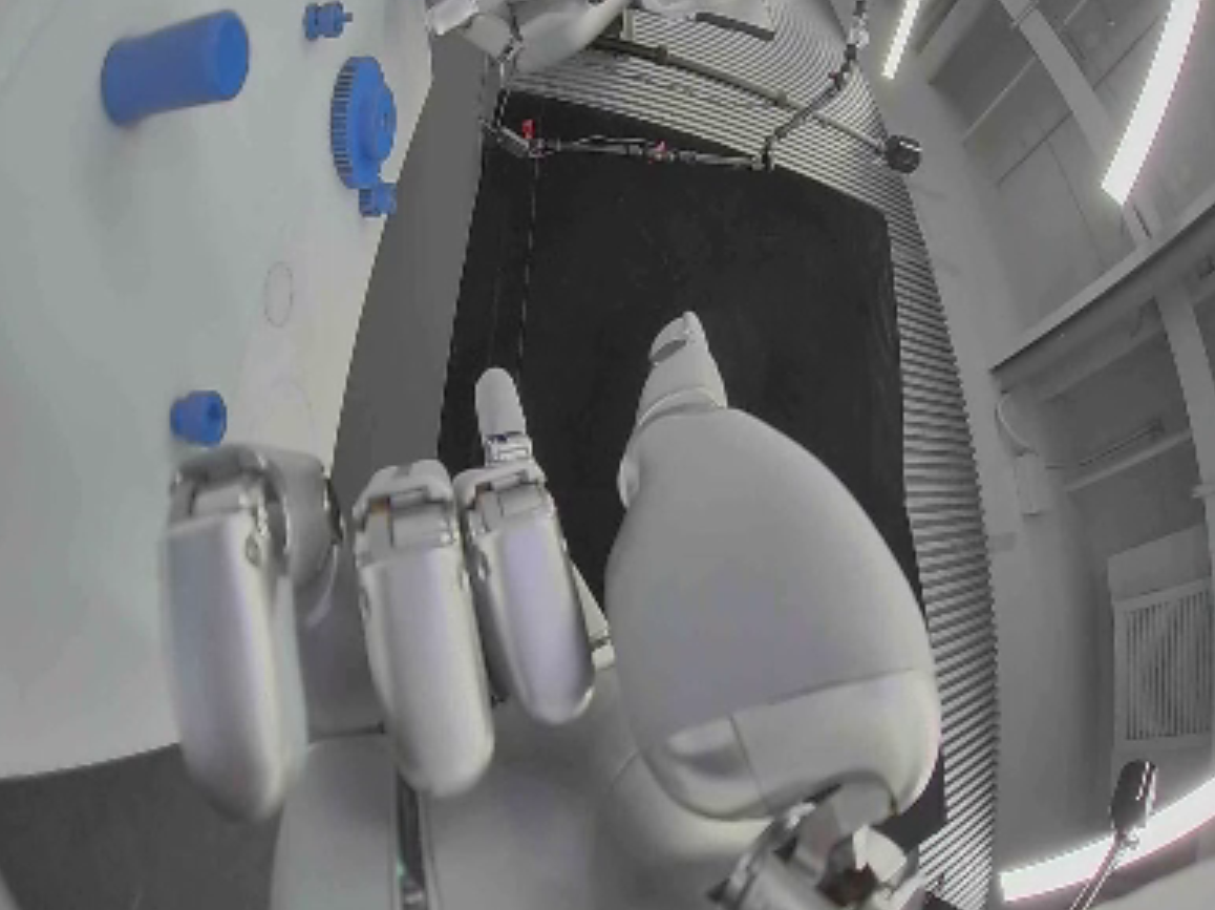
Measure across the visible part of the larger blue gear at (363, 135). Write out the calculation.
Physical size ≈ 5.7 cm
Edges: (363, 58), (363, 187)
Apparent size = 187 − 58 = 129 px
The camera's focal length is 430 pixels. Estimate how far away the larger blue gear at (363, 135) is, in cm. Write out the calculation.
Depth = focal length × physical size / apparent size = 430 × 5.7 / 129 = 19.0 cm
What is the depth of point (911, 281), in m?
1.21
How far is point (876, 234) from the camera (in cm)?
116.3
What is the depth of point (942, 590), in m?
1.02
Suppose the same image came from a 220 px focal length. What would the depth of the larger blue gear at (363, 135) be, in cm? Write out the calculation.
Depth = focal length × physical size / apparent size = 220 × 5.7 / 129 = 9.7 cm
